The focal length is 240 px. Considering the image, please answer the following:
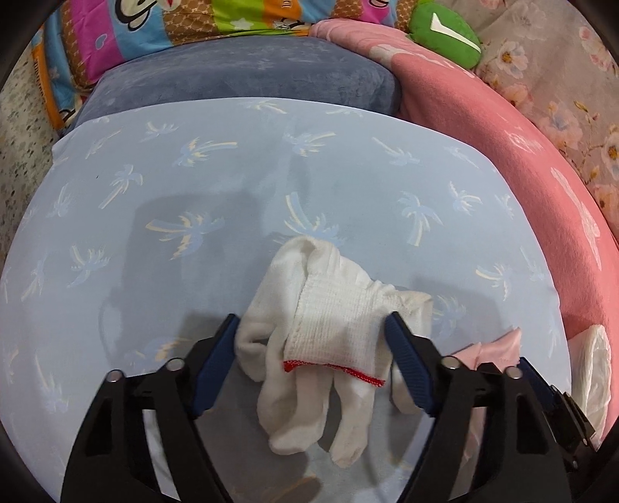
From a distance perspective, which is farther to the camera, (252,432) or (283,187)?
(283,187)

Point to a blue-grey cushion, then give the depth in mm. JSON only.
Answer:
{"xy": [252, 74], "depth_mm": 315}

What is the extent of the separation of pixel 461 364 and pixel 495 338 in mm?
111

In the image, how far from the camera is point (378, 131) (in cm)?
23.2

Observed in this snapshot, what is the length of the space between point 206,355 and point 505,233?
28.4 centimetres

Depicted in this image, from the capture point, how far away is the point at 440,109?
376 millimetres

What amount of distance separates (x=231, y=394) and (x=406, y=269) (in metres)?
0.129

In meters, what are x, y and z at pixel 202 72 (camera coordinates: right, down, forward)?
(-0.187, -0.302, 0.280)

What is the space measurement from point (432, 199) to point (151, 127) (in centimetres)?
30.0

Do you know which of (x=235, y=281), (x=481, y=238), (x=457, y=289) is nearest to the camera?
(x=235, y=281)

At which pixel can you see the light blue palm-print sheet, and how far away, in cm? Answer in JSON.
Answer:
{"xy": [232, 186], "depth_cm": 15.9}

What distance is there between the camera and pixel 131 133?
0.182m

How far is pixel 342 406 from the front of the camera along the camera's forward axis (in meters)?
0.097

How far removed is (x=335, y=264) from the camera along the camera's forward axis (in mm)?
120

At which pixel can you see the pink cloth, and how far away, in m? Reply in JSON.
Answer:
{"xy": [499, 344], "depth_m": 0.128}

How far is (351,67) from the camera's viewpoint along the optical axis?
40.1 centimetres

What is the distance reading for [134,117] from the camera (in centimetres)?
19.8

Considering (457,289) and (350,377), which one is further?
(457,289)

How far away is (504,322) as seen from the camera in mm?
145

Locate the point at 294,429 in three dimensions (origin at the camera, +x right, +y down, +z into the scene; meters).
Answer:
(-0.009, 0.078, 0.084)
